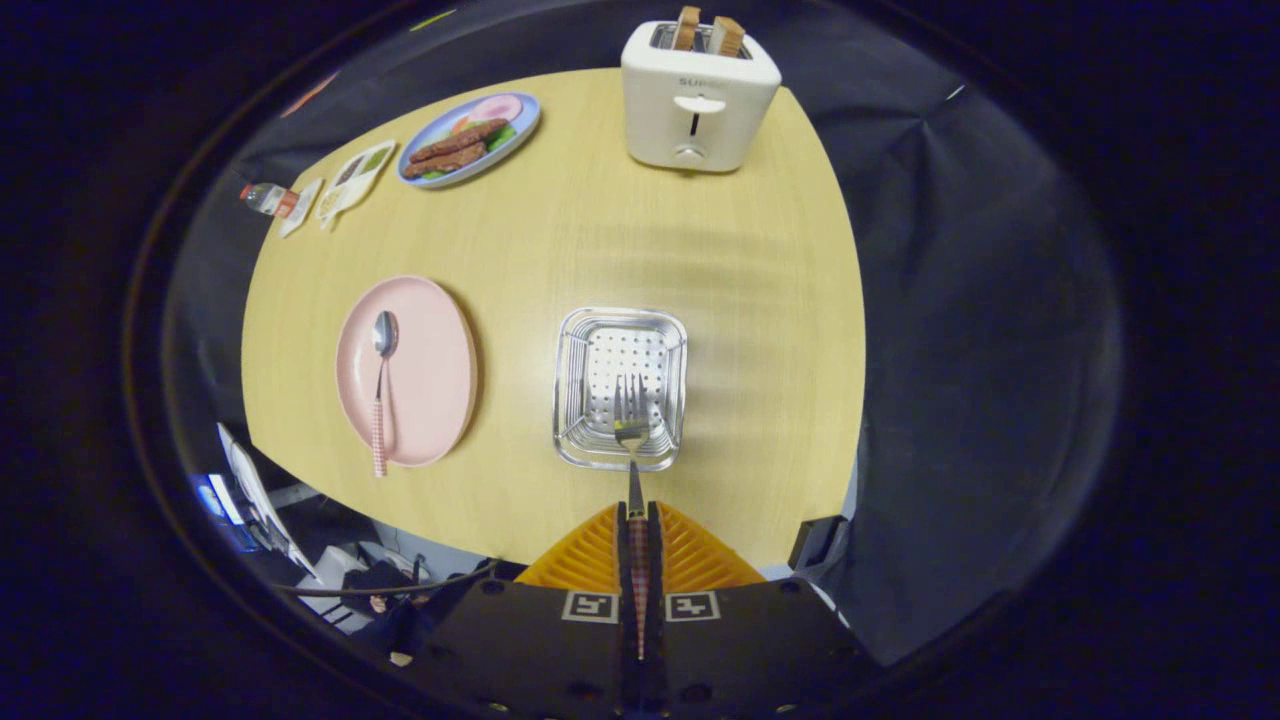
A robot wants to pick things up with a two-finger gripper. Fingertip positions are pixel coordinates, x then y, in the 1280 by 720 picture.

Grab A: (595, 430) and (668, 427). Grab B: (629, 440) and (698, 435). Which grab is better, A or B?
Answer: A

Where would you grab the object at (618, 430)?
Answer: [[590, 425], [672, 423]]

